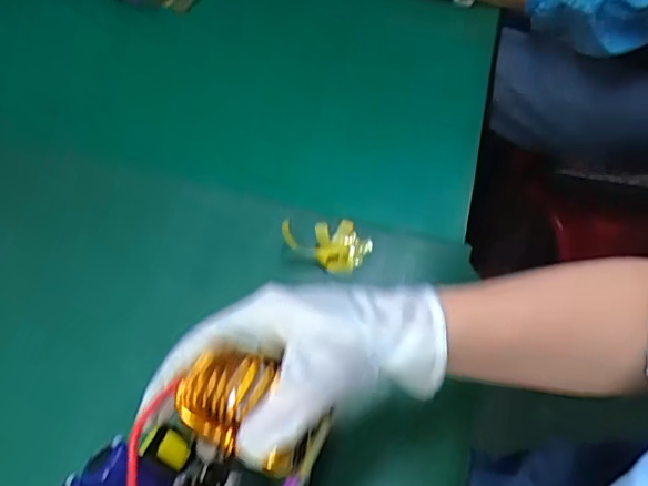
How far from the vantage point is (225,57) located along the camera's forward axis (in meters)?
1.013

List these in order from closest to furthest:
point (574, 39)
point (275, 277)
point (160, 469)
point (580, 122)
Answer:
point (160, 469), point (275, 277), point (574, 39), point (580, 122)

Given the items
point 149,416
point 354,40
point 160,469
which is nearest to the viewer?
point 149,416

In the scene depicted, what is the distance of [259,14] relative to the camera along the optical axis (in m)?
0.947

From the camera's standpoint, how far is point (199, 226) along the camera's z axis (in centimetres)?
53.8

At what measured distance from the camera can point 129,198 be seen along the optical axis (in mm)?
538

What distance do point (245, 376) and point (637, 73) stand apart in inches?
29.26

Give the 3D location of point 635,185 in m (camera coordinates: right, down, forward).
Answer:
(0.455, -0.084, 0.926)

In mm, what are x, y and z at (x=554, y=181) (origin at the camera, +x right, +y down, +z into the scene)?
(348, -93, 956)

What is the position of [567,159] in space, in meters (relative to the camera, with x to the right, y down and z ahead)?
(0.349, -0.120, 0.908)

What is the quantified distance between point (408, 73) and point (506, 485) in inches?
25.45

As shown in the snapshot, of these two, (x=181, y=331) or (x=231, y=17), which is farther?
(x=231, y=17)

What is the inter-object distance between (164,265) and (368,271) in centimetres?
17.1

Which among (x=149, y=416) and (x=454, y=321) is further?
(x=454, y=321)

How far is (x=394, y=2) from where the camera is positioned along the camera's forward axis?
2.767 feet

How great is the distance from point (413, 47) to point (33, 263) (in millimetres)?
603

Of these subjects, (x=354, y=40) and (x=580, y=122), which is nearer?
(x=580, y=122)

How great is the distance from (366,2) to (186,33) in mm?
295

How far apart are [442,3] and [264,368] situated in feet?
2.097

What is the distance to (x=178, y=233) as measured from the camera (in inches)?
21.02

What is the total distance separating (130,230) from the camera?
532 millimetres

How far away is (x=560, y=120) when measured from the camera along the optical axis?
2.769ft

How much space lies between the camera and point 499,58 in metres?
0.819
